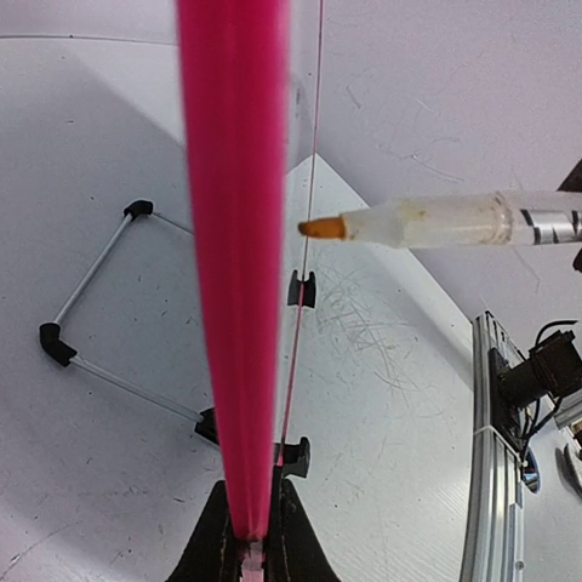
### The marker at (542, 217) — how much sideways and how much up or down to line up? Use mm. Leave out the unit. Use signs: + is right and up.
[53, 71]

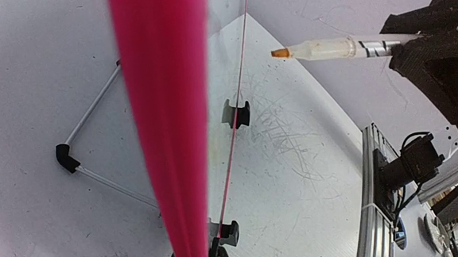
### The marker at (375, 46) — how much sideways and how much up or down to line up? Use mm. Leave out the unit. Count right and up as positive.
[73, 74]

